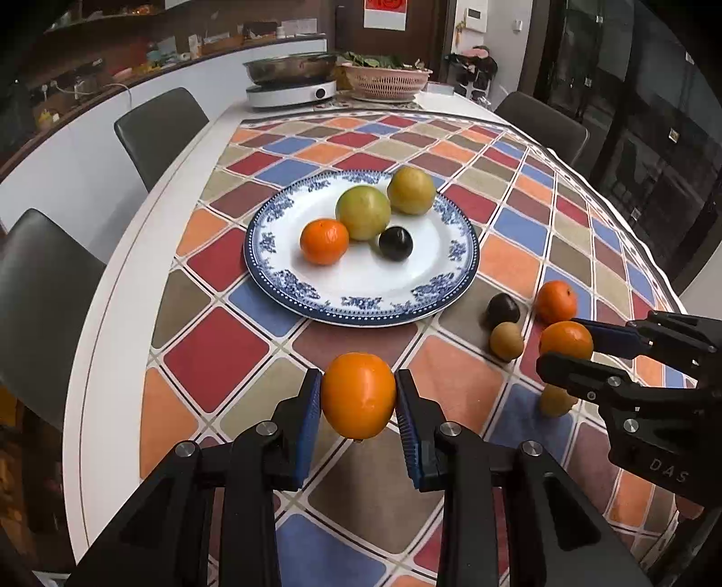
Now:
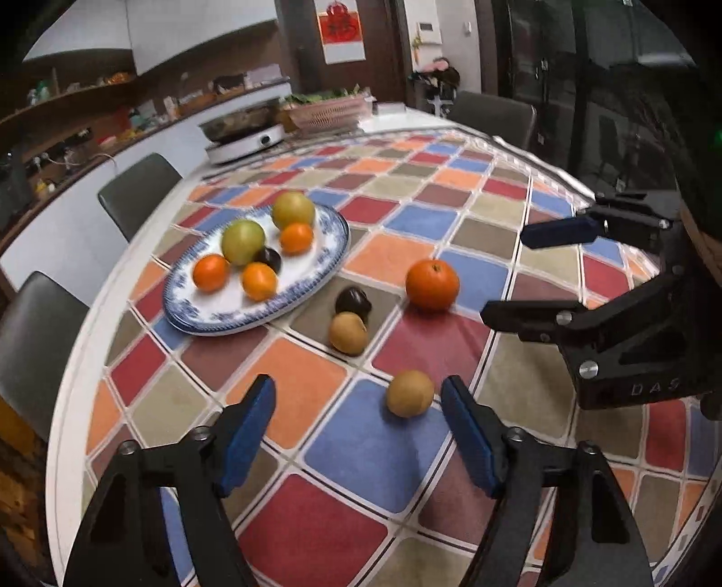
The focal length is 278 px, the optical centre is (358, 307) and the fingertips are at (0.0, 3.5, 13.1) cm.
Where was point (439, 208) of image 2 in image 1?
[530, 219]
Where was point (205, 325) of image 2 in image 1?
[338, 311]
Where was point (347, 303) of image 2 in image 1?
[505, 312]
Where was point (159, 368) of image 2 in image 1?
[260, 361]
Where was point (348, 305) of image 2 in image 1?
[507, 314]
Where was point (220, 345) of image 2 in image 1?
[369, 338]
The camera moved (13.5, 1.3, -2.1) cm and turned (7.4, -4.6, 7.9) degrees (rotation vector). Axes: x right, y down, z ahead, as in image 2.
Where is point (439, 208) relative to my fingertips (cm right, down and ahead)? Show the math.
Same point in image 1: (530, 219)
Lens distortion: too large to triangulate
Depth ≈ 31.4 cm
Right of the camera ≈ 9.9 cm
Down from the camera ≈ -12.0 cm
From the fingertips = (right, down, depth) − fingertips = (9.9, -12.0, 31.4) − (0.0, 3.5, 13.1) = (9.9, -15.5, 18.3) cm
If I closed now, would that point be between the fingertips? no
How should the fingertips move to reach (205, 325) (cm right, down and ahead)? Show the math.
Same point in image 1: (338, 311)
Lens distortion: too large to triangulate
Depth ≈ 21.1 cm
Right of the camera ≈ -13.0 cm
Down from the camera ≈ 1.6 cm
From the fingertips = (right, down, depth) − fingertips = (-13.0, 1.6, 21.1) − (0.0, 3.5, 13.1) = (-13.0, -1.9, 8.0) cm
If I closed now, would that point be between the fingertips? no
